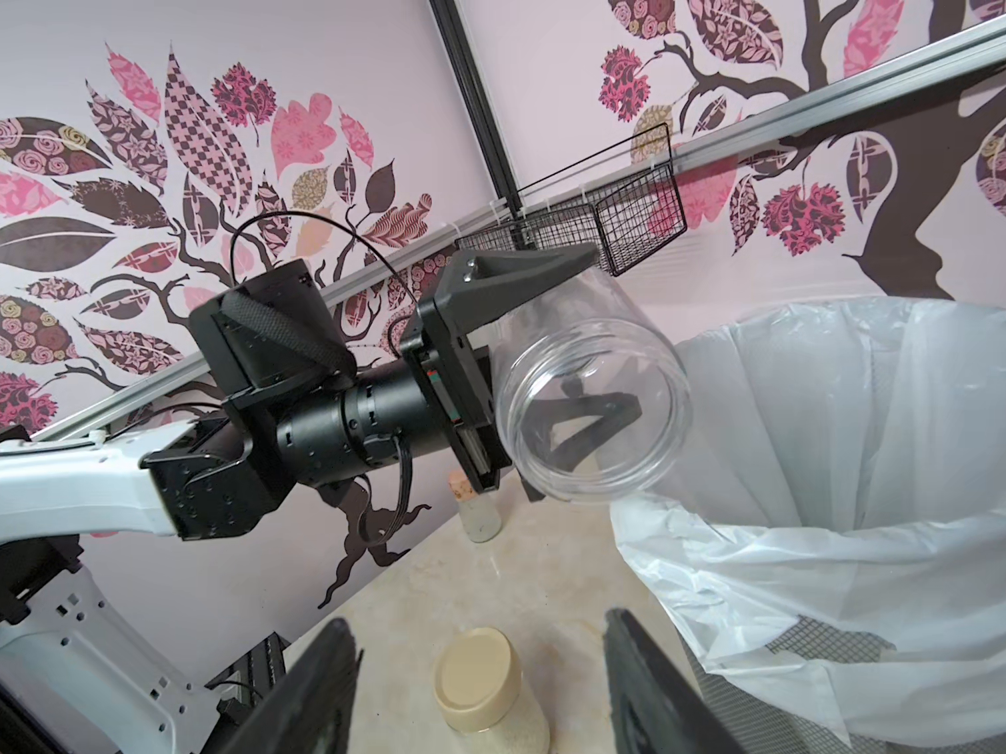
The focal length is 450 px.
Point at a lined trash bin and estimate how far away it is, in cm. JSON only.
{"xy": [894, 485], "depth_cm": 35.3}
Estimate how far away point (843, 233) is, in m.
0.51
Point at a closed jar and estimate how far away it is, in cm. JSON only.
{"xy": [493, 721], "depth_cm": 38.8}
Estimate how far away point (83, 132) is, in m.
0.59
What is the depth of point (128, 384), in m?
0.64
